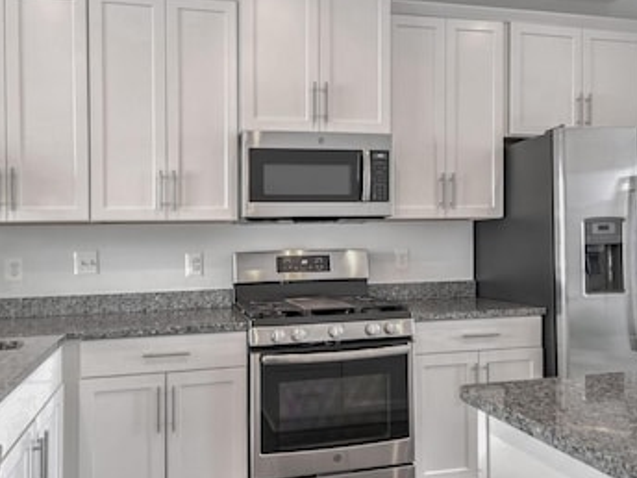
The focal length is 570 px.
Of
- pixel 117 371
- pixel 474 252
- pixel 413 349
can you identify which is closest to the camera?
pixel 117 371

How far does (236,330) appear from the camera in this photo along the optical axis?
7.80 ft

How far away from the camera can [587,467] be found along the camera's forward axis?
3.02 ft

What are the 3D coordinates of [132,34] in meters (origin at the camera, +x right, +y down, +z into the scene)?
(-0.83, -0.90, 2.51)

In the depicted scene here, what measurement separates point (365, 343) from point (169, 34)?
5.34 feet

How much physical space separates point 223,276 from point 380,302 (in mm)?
814

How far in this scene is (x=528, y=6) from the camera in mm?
3552

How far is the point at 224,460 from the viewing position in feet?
7.72

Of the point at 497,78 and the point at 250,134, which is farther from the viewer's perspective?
the point at 497,78

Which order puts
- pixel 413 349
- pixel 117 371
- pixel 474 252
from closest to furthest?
pixel 117 371 < pixel 413 349 < pixel 474 252

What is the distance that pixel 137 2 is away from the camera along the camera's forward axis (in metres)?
2.51

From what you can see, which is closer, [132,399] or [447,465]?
[132,399]

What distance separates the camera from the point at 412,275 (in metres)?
3.24

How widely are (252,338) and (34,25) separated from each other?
162 centimetres

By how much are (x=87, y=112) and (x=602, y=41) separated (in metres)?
2.71

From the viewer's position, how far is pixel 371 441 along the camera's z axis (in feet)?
8.22

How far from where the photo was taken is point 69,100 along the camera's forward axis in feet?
7.98

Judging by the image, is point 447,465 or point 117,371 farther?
point 447,465

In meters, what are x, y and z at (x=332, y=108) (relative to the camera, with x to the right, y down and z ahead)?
(0.06, -0.60, 2.68)

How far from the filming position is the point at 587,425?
953mm

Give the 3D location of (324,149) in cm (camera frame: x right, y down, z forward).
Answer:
(2, -41, 266)

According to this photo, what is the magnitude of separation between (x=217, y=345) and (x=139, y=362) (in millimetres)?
319

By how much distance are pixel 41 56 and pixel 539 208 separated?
234 centimetres
